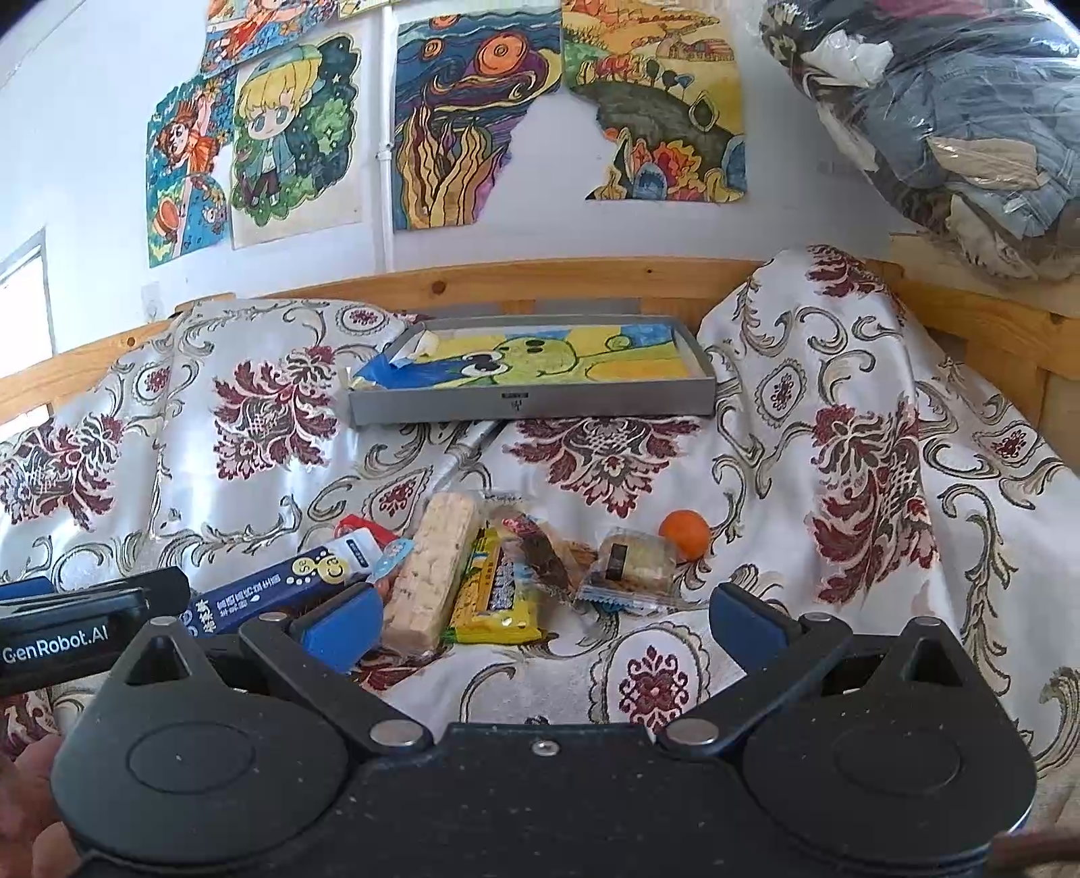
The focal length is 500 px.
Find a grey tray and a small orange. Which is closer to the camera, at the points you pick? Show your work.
Grey tray: at (692, 394), depth ≈ 43.9 cm
Small orange: at (692, 535), depth ≈ 33.4 cm
Depths: 33.4 < 43.9
Closer: small orange
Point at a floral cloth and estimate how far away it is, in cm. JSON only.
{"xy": [860, 479], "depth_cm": 29.9}
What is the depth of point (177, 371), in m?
0.431
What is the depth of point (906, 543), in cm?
21.2
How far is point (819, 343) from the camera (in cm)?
39.5
